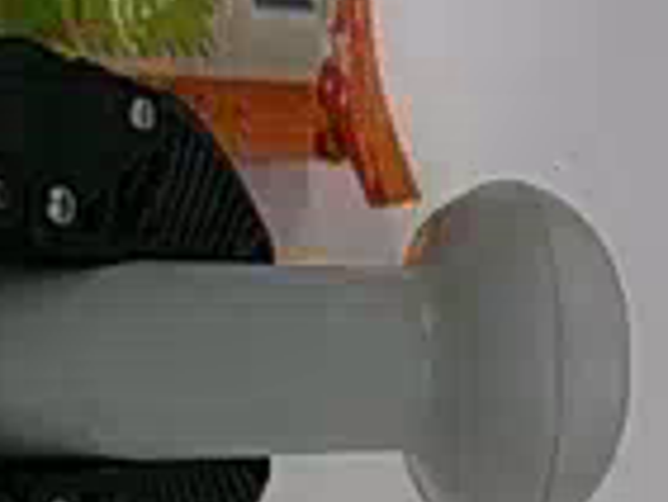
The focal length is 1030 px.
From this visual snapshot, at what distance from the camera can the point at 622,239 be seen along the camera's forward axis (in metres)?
0.398

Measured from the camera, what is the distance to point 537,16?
40.7 cm

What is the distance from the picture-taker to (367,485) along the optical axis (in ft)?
1.019

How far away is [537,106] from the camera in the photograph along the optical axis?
39.3 cm

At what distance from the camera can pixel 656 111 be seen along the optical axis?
0.430 metres

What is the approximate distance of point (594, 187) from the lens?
0.397 m
